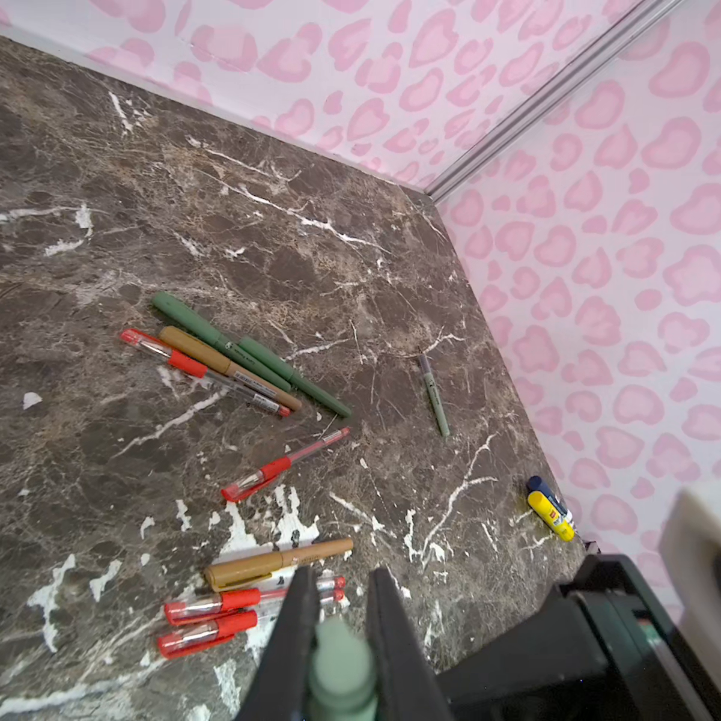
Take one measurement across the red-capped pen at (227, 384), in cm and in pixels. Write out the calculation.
Actual span ~ 14.7 cm
Endpoints: (123, 331), (286, 415)
Apparent span = sqrt((286 - 123)**2 + (415 - 331)**2) = 183 px
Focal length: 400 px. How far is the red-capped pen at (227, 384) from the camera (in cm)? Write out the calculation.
Depth = focal length * actual span / apparent span = 400 * 14.7 / 183 = 32.1 cm
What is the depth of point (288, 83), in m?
0.51
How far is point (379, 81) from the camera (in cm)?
56.6
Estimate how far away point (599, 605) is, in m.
0.13
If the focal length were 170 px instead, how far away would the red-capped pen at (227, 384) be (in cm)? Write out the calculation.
Depth = focal length * actual span / apparent span = 170 * 14.7 / 183 = 13.7 cm
